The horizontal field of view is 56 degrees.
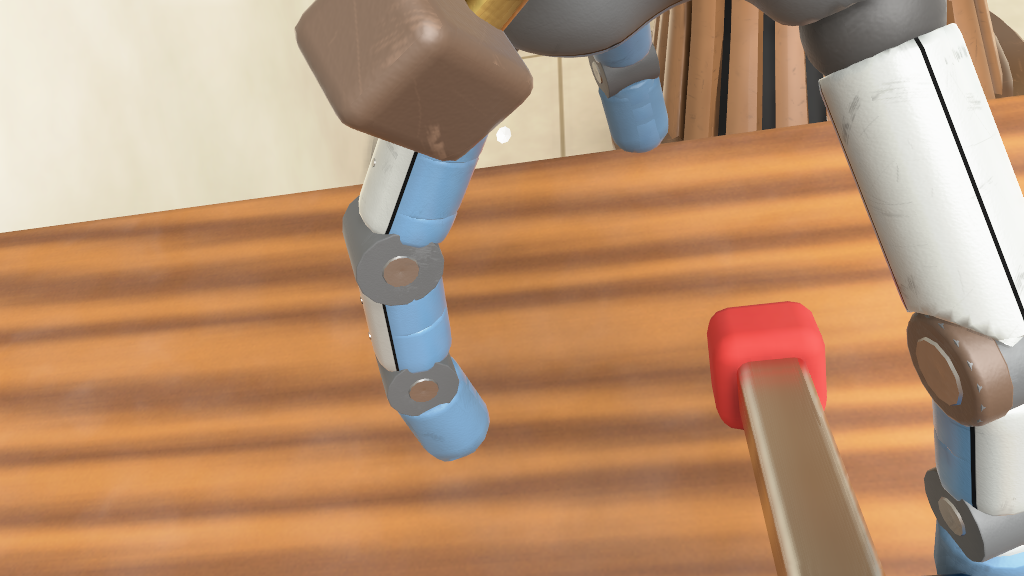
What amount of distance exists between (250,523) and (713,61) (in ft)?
3.256

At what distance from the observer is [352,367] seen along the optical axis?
18.40 inches

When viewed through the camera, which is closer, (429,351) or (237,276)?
(429,351)

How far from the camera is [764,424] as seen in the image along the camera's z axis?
274 mm

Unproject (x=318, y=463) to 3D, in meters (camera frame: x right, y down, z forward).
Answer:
(-0.087, 0.079, 0.436)

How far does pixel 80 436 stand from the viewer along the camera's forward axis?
18.59 inches

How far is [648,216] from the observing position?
1.620 feet

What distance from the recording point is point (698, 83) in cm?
126.9

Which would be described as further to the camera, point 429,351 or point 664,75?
point 664,75

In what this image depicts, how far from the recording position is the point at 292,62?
152.2cm

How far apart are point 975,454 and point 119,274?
0.479 meters

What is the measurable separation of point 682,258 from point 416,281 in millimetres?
263

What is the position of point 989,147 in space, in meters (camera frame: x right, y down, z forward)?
(0.077, -0.023, 0.156)

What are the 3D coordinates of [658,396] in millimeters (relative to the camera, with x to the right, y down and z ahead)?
(64, 48, 424)

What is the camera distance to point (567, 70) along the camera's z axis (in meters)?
1.952

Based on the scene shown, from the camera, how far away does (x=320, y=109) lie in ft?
5.346

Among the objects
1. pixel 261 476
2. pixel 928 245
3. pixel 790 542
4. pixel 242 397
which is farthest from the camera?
pixel 242 397

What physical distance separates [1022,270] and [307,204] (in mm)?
443

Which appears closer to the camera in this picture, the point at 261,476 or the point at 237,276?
the point at 261,476

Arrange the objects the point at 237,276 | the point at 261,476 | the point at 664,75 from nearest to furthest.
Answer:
the point at 261,476, the point at 237,276, the point at 664,75

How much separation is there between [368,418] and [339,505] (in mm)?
44

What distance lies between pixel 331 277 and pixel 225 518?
0.139 metres

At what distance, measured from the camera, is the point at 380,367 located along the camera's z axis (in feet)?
0.854
